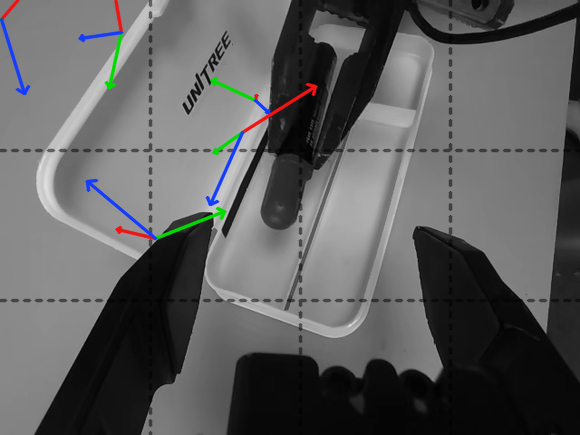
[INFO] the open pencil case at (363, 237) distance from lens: 19.0 cm
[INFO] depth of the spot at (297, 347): 17.2 cm
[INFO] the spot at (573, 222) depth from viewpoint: 35.0 cm
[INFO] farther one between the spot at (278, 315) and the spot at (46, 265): The spot at (46, 265)
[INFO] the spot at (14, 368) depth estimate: 18.9 cm
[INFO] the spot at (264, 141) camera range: 22.0 cm
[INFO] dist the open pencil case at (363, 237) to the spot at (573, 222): 29.0 cm
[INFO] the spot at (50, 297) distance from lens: 20.3 cm
